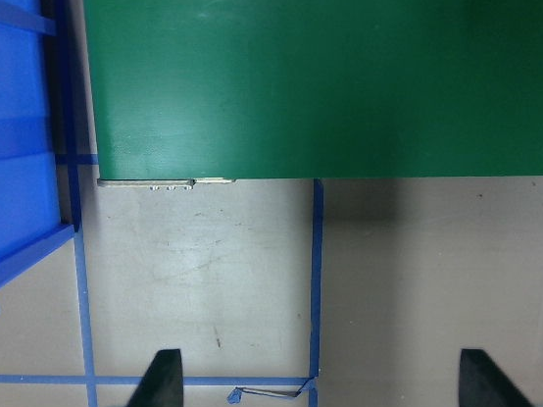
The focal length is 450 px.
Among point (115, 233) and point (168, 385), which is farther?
point (115, 233)

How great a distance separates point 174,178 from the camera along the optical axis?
37.8 centimetres

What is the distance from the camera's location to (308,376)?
19.28 inches

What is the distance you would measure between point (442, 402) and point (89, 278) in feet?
1.306

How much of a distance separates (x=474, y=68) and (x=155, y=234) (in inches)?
12.95

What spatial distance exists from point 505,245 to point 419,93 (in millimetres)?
200

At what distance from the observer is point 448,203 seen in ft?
1.461

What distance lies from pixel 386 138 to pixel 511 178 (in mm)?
162

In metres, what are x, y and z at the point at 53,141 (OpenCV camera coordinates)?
(-0.209, -0.059, 0.443)

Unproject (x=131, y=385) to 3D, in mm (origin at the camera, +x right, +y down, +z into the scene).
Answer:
(-150, 196, 498)

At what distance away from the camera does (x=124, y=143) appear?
14.75 inches

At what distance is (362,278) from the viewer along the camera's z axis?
1.524ft

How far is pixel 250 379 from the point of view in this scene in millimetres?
492

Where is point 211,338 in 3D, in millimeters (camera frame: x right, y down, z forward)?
(-63, 142, 484)

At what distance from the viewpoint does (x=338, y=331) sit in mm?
478

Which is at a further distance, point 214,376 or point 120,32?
point 214,376

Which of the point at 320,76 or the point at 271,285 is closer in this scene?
the point at 320,76

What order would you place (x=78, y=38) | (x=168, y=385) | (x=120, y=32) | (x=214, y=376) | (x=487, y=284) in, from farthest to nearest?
(x=214, y=376)
(x=487, y=284)
(x=78, y=38)
(x=120, y=32)
(x=168, y=385)

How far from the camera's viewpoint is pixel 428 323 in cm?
47.3

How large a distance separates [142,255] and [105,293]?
0.058 m

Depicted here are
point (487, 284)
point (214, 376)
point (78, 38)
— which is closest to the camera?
point (78, 38)

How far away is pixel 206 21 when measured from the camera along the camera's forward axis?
1.157 ft

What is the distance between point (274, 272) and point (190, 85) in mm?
205
